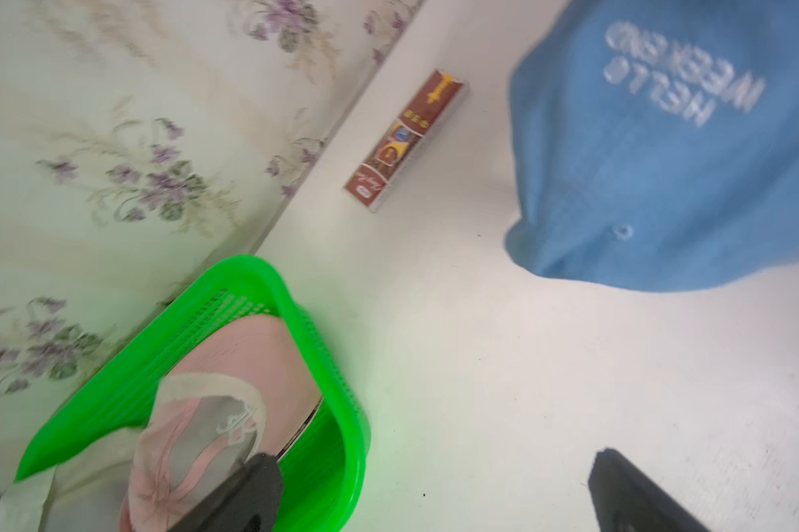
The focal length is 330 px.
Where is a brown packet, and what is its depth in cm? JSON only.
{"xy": [434, 103], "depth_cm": 40.9}
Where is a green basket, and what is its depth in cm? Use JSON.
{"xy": [238, 289], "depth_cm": 36.1}
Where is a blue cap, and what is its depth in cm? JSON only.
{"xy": [711, 118], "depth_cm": 9.3}
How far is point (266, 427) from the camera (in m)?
0.36
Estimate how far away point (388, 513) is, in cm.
33.6
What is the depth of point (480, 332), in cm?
34.9
